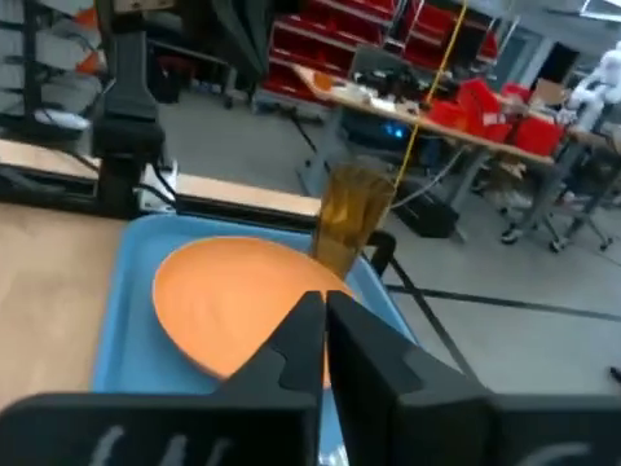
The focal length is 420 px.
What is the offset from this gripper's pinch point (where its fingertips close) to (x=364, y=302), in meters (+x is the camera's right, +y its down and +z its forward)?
(0.070, 0.076, 0.471)

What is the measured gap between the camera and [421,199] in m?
3.06

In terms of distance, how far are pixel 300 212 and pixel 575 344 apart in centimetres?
237.2

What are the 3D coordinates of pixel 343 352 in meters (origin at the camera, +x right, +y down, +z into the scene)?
(0.006, 0.024, 0.084)

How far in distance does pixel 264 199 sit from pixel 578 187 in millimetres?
3478

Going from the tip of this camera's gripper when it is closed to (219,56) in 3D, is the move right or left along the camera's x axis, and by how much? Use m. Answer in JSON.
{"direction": "left", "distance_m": 0.077}

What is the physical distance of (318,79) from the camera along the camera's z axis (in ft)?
8.42

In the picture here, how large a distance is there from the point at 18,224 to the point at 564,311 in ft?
10.02

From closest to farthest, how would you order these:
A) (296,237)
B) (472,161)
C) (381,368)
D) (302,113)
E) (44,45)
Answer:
1. (381,368)
2. (296,237)
3. (44,45)
4. (472,161)
5. (302,113)

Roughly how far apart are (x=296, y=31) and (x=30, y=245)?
3637mm

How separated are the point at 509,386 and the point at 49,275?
6.557ft

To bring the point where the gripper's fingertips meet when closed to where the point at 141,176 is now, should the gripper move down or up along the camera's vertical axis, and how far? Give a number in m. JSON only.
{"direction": "up", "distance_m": 0.095}

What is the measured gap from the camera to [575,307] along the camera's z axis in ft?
9.40

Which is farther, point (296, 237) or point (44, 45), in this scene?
point (44, 45)

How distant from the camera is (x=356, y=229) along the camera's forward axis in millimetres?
548

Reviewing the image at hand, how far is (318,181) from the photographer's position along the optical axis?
3050 mm

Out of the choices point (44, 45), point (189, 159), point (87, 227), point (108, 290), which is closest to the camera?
point (108, 290)

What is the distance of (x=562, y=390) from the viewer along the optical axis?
2045mm

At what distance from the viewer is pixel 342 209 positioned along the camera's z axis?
1.763 feet

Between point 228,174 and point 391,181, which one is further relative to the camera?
point 228,174

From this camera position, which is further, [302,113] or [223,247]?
[302,113]

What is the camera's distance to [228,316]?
0.46m

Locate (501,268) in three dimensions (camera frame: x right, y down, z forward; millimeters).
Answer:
(1321, 248, 3009)

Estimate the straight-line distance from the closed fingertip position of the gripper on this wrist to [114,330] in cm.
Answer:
33.0

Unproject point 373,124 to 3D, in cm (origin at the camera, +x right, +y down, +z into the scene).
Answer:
(46.6, -81.5, 320.6)

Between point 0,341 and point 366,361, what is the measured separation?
1.318ft

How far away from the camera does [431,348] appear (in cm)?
196.9
